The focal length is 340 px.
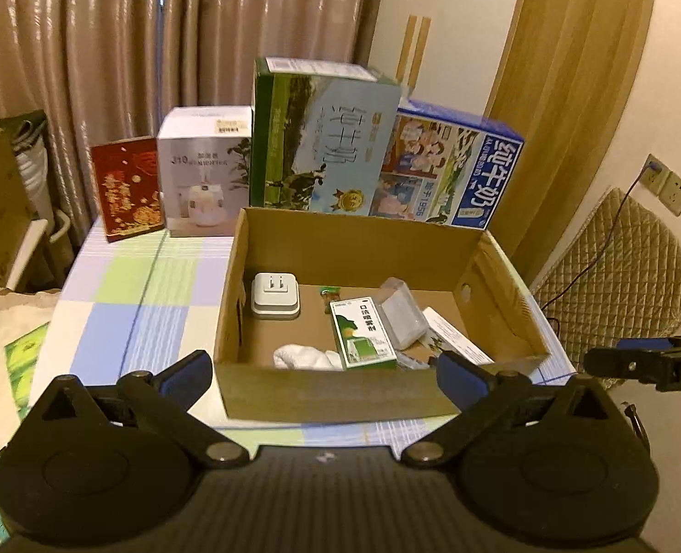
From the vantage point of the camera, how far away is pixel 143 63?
95.9 cm

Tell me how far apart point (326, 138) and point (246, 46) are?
0.958 metres

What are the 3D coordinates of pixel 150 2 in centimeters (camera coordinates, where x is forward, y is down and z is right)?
(77.3, -97.7, -66.3)

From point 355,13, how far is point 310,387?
132.5cm

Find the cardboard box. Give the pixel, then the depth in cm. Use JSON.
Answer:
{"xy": [334, 395], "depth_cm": 29.5}

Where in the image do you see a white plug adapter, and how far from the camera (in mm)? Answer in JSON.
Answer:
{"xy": [275, 296], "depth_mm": 435}

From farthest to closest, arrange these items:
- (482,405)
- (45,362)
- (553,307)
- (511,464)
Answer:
(553,307), (45,362), (482,405), (511,464)

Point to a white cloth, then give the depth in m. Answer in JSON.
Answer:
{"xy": [307, 358], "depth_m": 0.365}

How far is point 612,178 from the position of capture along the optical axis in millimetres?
734

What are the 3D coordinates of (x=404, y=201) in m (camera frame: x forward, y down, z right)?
(0.616, -0.137, 0.120)

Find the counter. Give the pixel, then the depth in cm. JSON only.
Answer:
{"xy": [151, 301], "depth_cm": 42.0}

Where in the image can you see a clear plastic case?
(401, 312)

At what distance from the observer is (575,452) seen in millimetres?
50

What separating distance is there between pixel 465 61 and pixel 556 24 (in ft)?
0.800

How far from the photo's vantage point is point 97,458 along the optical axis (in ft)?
0.154

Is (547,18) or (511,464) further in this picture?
(547,18)

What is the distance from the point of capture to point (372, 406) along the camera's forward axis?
32.7 centimetres

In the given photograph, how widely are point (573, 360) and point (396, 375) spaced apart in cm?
85.8

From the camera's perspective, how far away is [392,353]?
0.365 metres

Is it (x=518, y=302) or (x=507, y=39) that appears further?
(x=507, y=39)

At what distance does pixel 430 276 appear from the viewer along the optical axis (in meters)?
0.507

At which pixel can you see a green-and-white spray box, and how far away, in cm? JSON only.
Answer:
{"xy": [364, 333], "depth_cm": 39.3}

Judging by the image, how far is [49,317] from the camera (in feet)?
1.912
